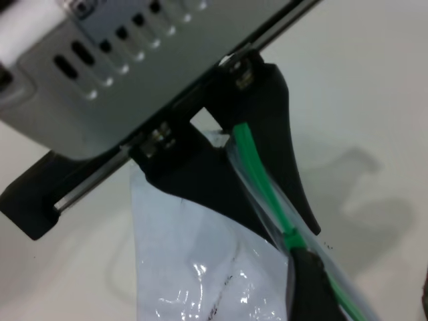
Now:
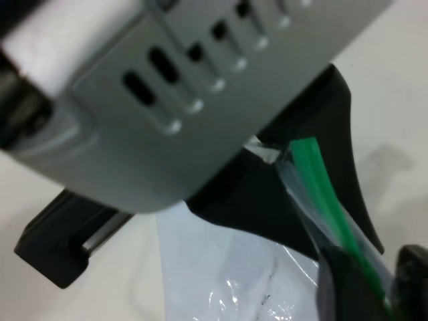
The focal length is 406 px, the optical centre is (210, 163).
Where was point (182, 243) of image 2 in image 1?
[157, 225]
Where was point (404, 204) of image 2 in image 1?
[366, 204]
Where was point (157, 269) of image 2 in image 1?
[131, 249]
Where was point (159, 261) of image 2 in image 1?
[134, 241]
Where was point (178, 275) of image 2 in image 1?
[150, 256]
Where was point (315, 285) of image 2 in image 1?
[276, 273]
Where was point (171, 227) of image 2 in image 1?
[148, 210]
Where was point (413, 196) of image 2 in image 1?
[375, 197]
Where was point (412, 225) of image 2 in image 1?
[371, 224]
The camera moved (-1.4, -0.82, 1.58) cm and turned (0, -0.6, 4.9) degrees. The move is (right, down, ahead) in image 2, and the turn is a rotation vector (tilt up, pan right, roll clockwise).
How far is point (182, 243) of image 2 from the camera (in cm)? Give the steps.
In image 1: (157, 225)
Lens distortion: small
With the camera's turn undone = (157, 225) rotated by (0, 0.6, -4.9) degrees = (167, 229)
Shift in x = 167 - 182 = -15 px
Pixels from centre = 167 - 210 = -43 px
Depth = (focal length * move right - pixels from centre * move ahead) / shift = (406 * (-1.4) - (-43) * 1.58) / (-15) = (-568.4 - (-67.94)) / (-15) = -500.46 / (-15) = 33.4 cm
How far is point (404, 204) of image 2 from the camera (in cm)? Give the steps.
In image 1: (366, 204)
Lens distortion: small
With the camera's turn undone = (366, 204) rotated by (0, 0.6, -4.9) degrees = (374, 190)
Shift in x = 374 - 404 = -30 px
Pixels from centre = 374 - 210 = 164 px
Depth = (focal length * move right - pixels from centre * move ahead) / shift = (406 * (-1.4) - 164 * 1.58) / (-30) = (-568.4 - 259.12) / (-30) = -827.52 / (-30) = 27.6 cm
